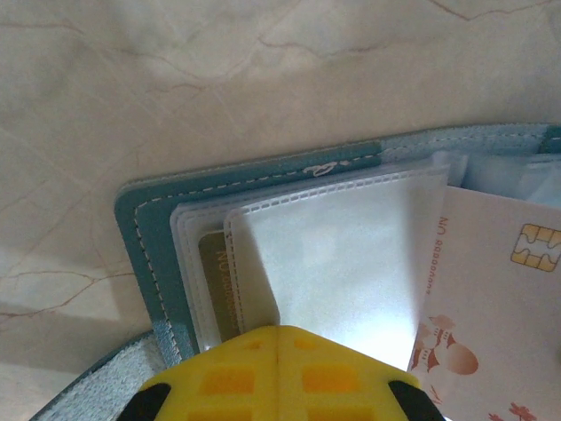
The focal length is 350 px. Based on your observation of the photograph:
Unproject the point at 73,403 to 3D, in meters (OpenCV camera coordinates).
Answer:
(-0.047, 0.043, 0.077)

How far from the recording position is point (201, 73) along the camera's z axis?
0.202ft

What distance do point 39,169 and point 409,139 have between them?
7.6 cm

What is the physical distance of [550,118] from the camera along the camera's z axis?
0.095 meters

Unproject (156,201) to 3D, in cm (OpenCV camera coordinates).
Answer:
(-2.4, -0.2, 6.7)

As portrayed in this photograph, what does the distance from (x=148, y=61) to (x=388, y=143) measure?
0.170 feet

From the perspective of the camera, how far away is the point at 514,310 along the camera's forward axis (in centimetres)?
8.1

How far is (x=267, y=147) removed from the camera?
73 mm

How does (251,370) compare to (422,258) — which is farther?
(422,258)

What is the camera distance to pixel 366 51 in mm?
69

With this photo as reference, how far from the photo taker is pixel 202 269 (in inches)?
2.91

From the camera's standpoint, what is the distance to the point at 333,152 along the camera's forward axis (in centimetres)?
7.6

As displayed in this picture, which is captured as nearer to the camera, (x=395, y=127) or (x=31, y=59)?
(x=31, y=59)

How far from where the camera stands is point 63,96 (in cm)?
5.7

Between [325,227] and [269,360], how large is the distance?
0.030m

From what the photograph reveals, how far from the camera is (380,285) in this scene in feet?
0.297

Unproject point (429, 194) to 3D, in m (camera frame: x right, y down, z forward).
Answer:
(0.035, -0.004, 0.083)

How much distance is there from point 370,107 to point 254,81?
1.05 inches

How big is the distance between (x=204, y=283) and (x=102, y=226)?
24 millimetres

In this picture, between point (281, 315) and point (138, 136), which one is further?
point (281, 315)

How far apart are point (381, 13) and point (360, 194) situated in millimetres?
36
